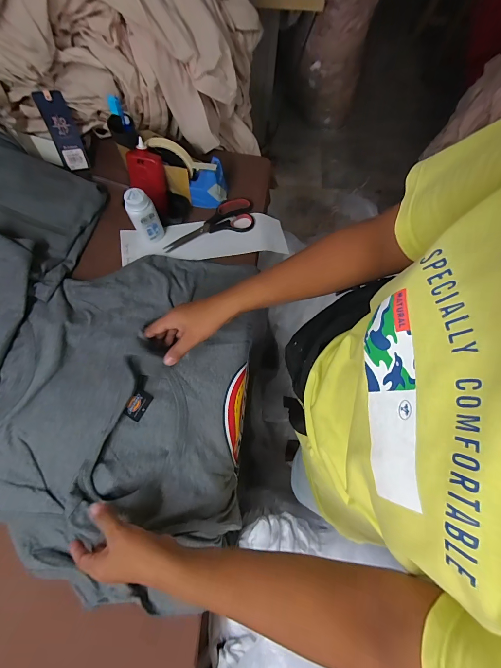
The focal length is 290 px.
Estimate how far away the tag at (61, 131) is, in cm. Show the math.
Edge pixels: (45, 91), (82, 170)
True size across the line of sight ~ 15.9 cm
Apparent size = sqrt((82 - 45)**2 + (170 - 91)**2) = 87 px
Distance from the camera = focal length * true size / apparent size = 290 * 15.9 / 87 = 53.0 cm
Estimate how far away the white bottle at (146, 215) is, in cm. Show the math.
Edge pixels: (129, 188), (156, 242)
True size across the line of sight ~ 10.5 cm
Apparent size = sqrt((156 - 129)**2 + (242 - 188)**2) = 60 px
Distance from the camera = focal length * true size / apparent size = 290 * 10.5 / 60 = 50.8 cm
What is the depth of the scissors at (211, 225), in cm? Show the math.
Edge pixels: (164, 247), (254, 223)
True size across the line of sight ~ 17.8 cm
Apparent size = sqrt((254 - 164)**2 + (247 - 223)**2) = 93 px
Distance from the camera = focal length * true size / apparent size = 290 * 17.8 / 93 = 55.5 cm
